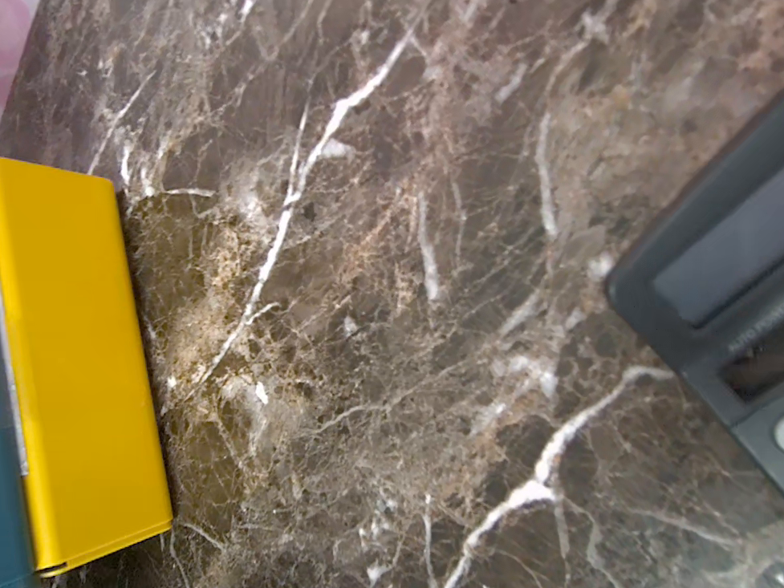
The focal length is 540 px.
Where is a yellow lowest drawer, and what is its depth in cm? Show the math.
Position in the image: (97, 494)
Endpoints: (47, 167), (106, 553)
Size in the image = sqrt((106 - 47)^2 + (553 - 167)^2) = 390 px
Real size: about 20.2 cm
Distance = focal length * real size / size in the image = 540 * 20.2 / 390 = 28.0 cm
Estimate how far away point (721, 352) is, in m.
0.144
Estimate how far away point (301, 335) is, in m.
0.265
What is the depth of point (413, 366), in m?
0.231
